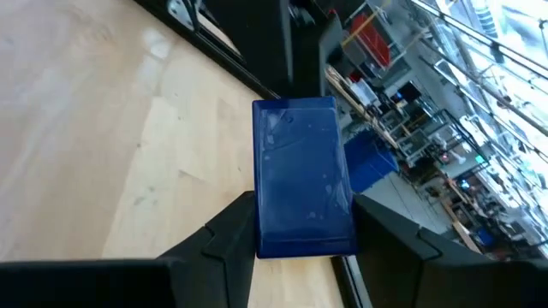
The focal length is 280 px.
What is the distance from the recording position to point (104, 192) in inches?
8.54

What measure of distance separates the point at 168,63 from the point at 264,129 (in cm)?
36.1

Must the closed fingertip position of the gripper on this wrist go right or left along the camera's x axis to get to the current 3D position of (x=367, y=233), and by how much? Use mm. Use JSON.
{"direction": "right", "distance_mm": 18}

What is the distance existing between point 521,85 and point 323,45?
595.4cm

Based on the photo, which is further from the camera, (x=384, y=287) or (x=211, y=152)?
(x=211, y=152)

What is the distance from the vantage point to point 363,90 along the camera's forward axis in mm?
2777

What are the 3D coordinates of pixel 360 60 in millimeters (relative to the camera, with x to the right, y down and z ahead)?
(987, -1102, 3174)

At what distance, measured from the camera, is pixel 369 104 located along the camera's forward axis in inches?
108.12

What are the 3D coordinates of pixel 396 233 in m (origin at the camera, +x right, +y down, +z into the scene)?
(0.030, 0.020, 0.069)

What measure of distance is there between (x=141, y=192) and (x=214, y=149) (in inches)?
5.16

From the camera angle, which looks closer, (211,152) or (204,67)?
(211,152)

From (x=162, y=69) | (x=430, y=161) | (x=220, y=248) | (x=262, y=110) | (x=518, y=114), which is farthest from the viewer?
(x=430, y=161)

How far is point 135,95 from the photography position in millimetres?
311

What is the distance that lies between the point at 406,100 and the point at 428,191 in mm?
1950

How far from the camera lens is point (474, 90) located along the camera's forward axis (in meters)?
5.065

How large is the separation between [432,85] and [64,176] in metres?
6.190

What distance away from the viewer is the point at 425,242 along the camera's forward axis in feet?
0.209

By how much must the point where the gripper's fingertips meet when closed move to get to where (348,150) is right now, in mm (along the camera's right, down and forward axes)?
(881, -87, 3278)

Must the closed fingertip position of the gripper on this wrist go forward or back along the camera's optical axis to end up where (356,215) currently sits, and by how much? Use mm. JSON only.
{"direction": "back", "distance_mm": 18}

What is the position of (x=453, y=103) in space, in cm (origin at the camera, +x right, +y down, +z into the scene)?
(345.2, -102.1, 530.3)

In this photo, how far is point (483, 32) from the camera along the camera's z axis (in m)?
4.560

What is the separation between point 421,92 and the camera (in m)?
5.359

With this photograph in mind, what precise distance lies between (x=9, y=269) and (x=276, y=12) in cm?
9.5

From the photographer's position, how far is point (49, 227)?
176mm

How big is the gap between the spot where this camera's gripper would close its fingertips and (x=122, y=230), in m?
0.167

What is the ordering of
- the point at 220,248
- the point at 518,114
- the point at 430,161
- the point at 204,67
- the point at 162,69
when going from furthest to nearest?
the point at 430,161 > the point at 518,114 > the point at 204,67 > the point at 162,69 > the point at 220,248

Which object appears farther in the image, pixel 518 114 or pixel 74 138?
pixel 518 114
